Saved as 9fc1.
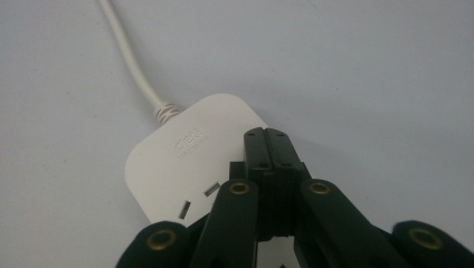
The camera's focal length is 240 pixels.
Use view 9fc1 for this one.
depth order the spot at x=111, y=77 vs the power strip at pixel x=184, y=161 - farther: The spot at x=111, y=77.
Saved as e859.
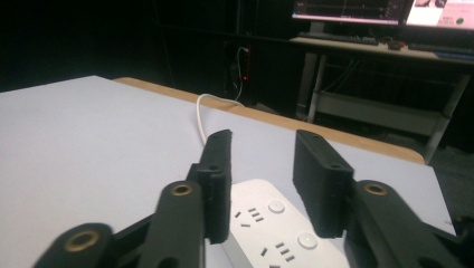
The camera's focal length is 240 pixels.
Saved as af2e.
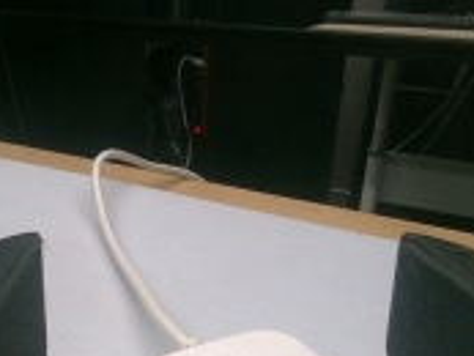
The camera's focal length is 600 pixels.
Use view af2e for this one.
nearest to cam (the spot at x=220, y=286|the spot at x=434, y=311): The spot at x=434, y=311.
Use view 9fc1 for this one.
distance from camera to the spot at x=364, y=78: 17 cm.
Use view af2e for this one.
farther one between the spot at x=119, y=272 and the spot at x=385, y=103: The spot at x=385, y=103.
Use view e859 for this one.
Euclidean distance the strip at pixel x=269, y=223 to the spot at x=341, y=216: 14 cm.
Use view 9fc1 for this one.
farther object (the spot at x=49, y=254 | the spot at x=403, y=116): The spot at x=403, y=116.
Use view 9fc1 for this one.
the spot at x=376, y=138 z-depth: 15 cm.
